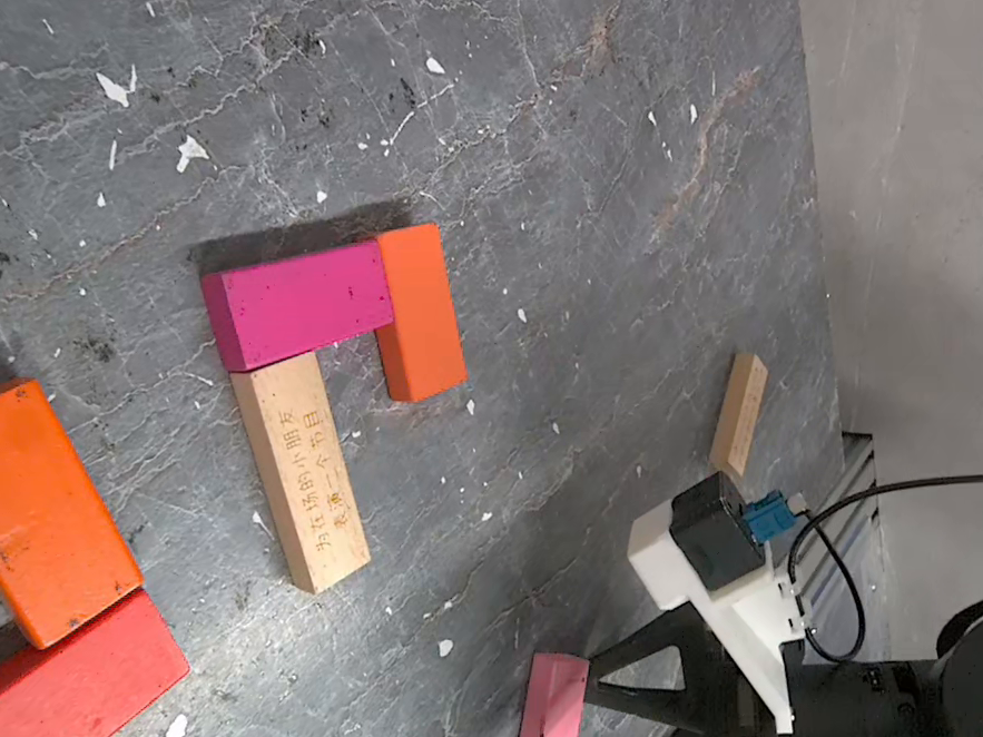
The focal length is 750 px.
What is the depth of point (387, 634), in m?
0.291
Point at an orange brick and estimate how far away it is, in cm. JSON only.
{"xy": [7, 470], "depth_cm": 18.1}
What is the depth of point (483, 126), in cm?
31.6
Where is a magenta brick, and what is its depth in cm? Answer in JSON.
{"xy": [290, 307], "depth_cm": 23.7}
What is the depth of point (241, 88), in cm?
23.5
